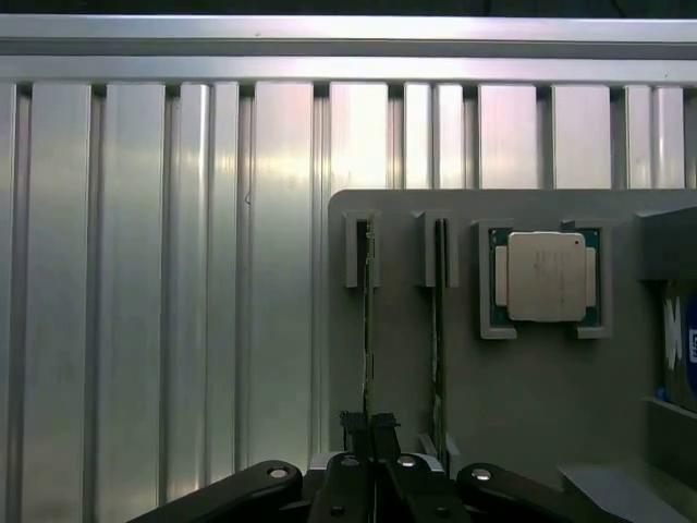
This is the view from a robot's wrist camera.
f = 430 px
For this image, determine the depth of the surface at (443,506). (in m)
0.086 m

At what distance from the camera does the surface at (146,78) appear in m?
0.228 m

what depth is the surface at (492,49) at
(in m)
0.231 m

